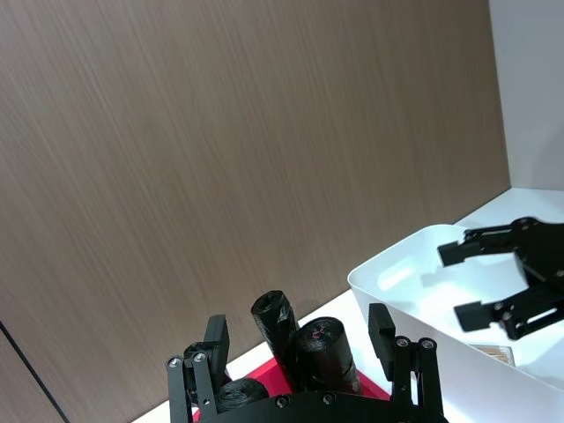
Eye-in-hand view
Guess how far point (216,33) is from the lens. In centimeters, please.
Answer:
50.4 cm
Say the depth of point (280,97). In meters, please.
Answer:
0.559 m
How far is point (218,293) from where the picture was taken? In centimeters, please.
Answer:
54.9 cm
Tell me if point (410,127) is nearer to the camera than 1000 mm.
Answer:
Yes
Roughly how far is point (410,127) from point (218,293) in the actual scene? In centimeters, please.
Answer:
47.8 cm
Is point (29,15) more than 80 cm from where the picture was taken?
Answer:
No
